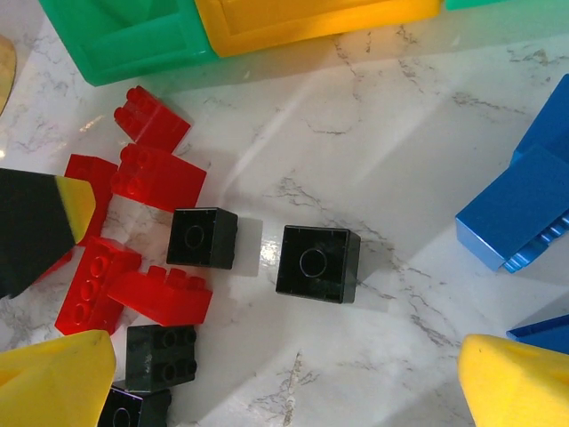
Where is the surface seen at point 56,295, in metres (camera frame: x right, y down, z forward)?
(-0.176, 0.061, 0.267)

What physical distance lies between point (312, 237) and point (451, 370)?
7.8 centimetres

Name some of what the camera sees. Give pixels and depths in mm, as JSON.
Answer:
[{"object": "blue brick", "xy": [524, 214], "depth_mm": 101}, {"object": "black brick", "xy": [317, 263], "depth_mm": 155}]

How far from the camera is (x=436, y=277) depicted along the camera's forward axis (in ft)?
0.497

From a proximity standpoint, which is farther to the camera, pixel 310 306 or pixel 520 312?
pixel 310 306

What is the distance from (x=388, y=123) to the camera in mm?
177

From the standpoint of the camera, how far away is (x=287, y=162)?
7.82 inches

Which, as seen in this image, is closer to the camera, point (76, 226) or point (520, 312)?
point (520, 312)

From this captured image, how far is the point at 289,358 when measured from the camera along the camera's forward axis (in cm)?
17.4

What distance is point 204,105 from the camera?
23.9 cm

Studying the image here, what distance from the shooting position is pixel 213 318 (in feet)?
0.652

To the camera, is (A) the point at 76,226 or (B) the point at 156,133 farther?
(B) the point at 156,133

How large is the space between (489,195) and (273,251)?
4.40 inches

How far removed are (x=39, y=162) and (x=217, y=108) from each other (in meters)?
0.204

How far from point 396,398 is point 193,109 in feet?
0.690

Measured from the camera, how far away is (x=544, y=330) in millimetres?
121

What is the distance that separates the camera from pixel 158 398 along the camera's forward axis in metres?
0.188

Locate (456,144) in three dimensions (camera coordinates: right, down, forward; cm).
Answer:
(7.9, -3.3, 15.9)
